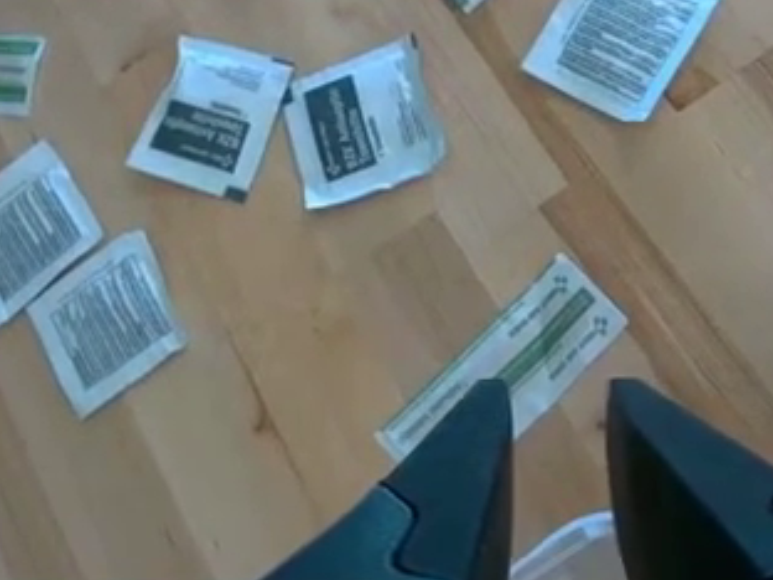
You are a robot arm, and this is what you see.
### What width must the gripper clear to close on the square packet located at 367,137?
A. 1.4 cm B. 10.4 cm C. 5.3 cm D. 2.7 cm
C

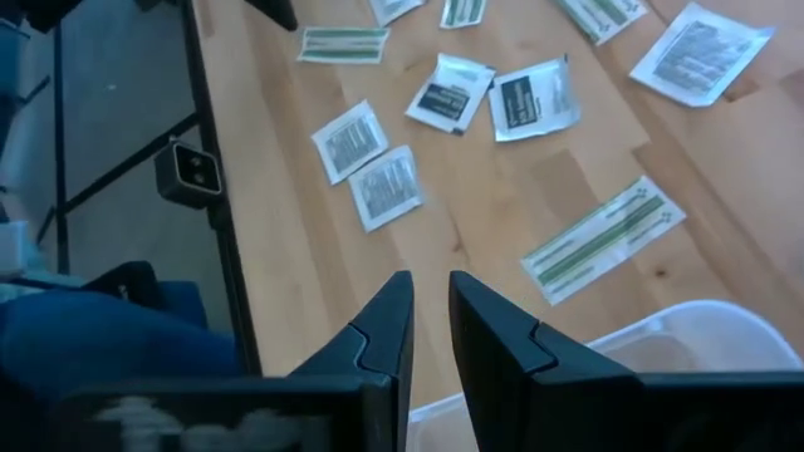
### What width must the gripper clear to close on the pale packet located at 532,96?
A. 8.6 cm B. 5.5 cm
B

